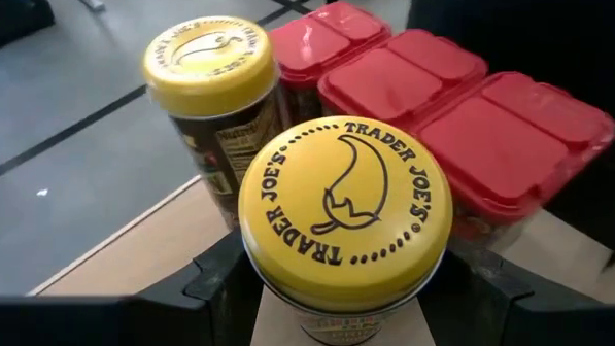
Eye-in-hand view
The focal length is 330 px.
depth to the spot at (101, 210) (millimeters):
1303
depth of the yellow-lidded jar near (345, 229) (millimeters):
70
the spot at (612, 149) depth (from camera) (millimeters):
176
camera depth of the spot at (429, 253) (millimeters):
68
